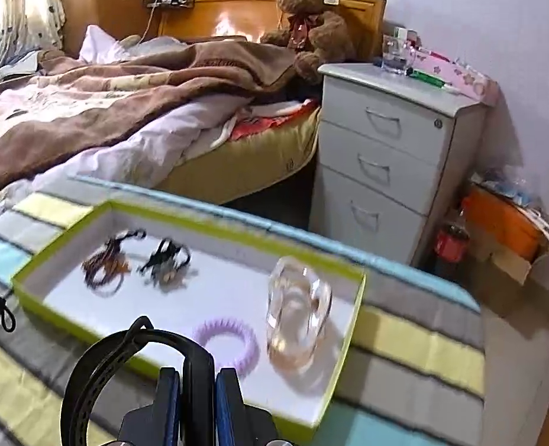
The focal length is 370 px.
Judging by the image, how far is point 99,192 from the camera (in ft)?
1.47

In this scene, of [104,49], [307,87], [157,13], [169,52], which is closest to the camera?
[307,87]

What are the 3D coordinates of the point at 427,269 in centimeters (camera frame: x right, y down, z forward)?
(49.2, 12.5, 108.5)

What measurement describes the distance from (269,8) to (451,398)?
1687mm

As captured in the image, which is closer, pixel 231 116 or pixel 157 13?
pixel 231 116

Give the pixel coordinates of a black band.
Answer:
(77,401)

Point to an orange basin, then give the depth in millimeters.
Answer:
(497, 222), 969 millimeters

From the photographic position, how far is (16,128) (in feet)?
2.48

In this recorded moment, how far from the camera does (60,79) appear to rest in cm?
136.3

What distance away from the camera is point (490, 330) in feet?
3.23

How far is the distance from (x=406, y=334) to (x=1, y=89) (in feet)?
6.77

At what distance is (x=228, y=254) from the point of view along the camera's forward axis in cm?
34.6

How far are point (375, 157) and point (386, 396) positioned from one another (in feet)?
2.67

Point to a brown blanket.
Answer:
(54,128)

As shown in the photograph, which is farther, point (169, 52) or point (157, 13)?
point (157, 13)

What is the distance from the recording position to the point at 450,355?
280mm

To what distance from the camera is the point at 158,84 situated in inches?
43.38

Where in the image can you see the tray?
[287,393]

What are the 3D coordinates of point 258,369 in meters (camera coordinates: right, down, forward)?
(-0.009, 0.105, 0.250)

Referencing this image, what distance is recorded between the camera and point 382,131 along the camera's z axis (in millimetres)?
925

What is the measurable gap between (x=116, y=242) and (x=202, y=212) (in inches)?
4.43
